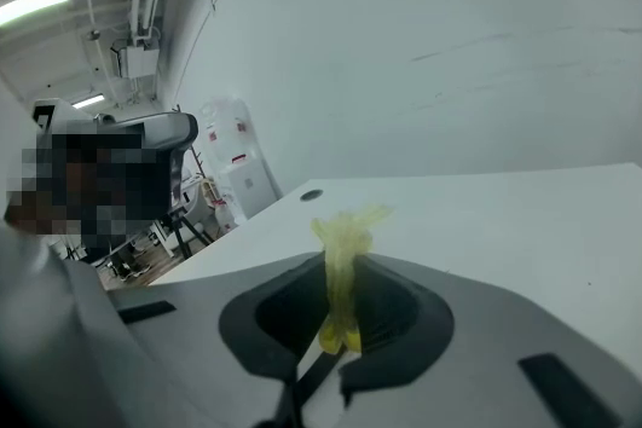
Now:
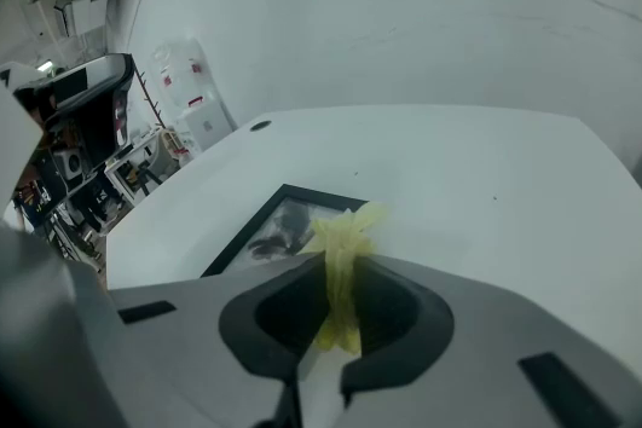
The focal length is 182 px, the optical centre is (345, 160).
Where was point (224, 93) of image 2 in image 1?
[267, 154]
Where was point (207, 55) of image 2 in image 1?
[252, 115]
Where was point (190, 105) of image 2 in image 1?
[233, 162]
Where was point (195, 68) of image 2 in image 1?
[240, 127]
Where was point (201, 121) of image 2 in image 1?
[243, 178]
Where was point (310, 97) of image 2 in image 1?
[355, 162]
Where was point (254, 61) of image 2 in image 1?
[299, 125]
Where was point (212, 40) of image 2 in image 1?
[258, 103]
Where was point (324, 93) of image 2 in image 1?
[370, 158]
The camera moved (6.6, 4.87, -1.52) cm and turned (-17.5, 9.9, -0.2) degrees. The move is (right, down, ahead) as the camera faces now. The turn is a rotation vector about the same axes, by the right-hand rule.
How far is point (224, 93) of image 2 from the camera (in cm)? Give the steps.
Match in image 1: (267, 154)
Lens distortion: too large to triangulate
Estimated depth: about 106.1 cm
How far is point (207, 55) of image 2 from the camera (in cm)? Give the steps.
Match in image 1: (252, 115)
Lens distortion: too large to triangulate
Estimated depth: about 92.0 cm
